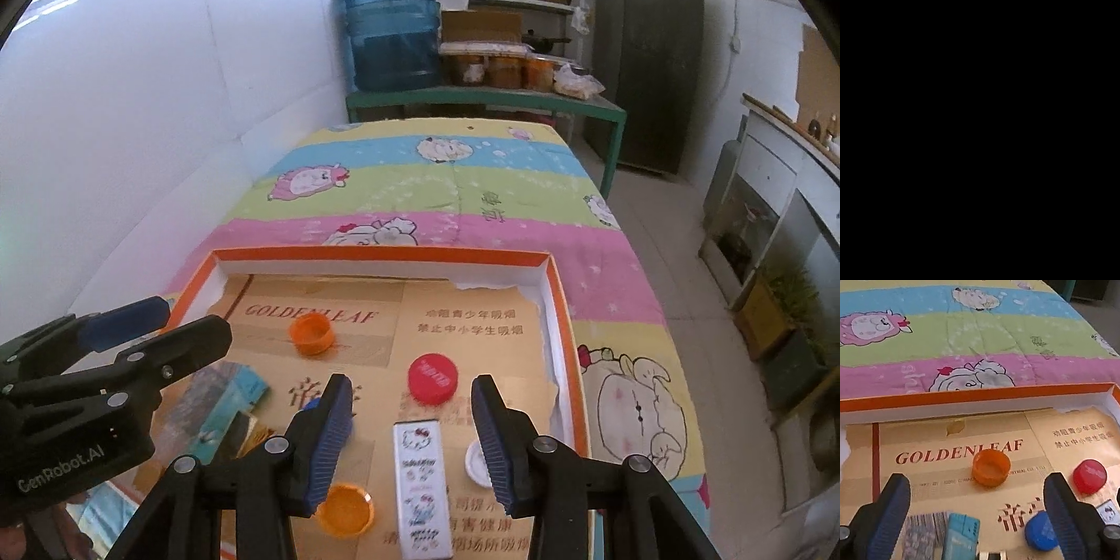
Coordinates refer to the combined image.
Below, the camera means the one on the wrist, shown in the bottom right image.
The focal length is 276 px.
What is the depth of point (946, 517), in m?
0.186
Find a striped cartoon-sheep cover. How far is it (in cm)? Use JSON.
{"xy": [963, 327], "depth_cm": 39.3}
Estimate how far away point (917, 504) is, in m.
0.191
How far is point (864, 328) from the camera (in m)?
0.368
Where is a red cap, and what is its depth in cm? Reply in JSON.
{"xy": [1090, 475], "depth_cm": 21.5}
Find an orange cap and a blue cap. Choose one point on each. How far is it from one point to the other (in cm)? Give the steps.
Orange cap: at (991, 468), depth ≈ 21.4 cm
Blue cap: at (1041, 531), depth ≈ 17.6 cm
Offset in the image plane ≈ 5.2 cm
Depth offset = 21.4 - 17.6 = 3.8 cm
Straight-line distance = √(offset in the image plane² + depth offset²) = √(5.2² + 3.8²) = 6.4 cm
